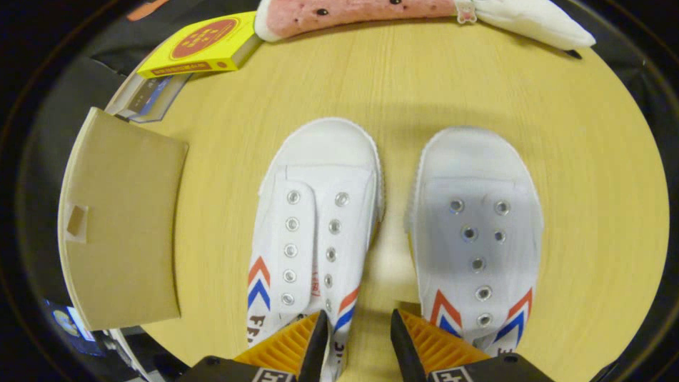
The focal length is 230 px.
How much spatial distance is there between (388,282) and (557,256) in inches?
5.40

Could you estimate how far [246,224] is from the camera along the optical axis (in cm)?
19.6

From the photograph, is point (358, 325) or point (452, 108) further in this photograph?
point (452, 108)

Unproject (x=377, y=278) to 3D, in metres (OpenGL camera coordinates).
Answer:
(0.026, -0.069, -0.148)

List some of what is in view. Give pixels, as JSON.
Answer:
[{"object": "box", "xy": [122, 228]}]

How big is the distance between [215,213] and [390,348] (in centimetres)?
21.6

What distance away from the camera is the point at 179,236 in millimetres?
227

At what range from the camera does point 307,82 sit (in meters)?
0.231

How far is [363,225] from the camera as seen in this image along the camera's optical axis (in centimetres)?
12.7

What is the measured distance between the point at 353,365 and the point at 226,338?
137mm

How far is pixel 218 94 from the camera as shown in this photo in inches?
11.20

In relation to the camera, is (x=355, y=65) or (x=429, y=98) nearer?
(x=429, y=98)

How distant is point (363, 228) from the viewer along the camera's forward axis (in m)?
0.127

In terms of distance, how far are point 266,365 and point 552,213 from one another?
213mm

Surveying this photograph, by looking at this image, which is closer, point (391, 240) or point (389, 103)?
point (391, 240)

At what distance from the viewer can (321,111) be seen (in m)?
0.210

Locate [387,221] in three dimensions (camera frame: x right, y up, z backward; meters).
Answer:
(0.034, -0.025, -0.159)

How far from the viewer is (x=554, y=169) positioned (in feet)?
0.413
